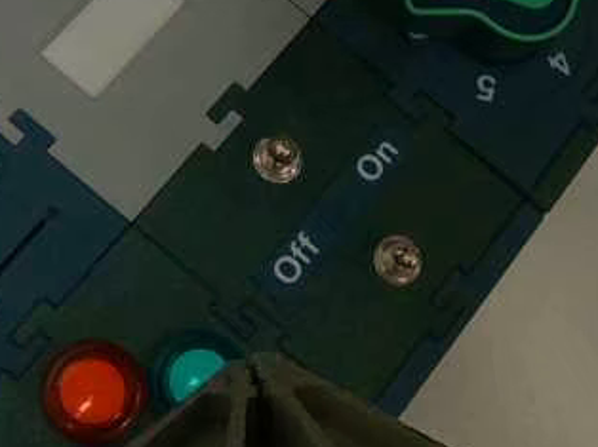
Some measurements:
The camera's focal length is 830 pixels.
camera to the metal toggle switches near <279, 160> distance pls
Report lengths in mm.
approx. 284 mm
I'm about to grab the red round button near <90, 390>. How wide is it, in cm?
approx. 3.0 cm
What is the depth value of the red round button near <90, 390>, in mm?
approx. 254 mm
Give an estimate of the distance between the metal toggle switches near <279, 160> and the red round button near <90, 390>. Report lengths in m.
approx. 0.101 m
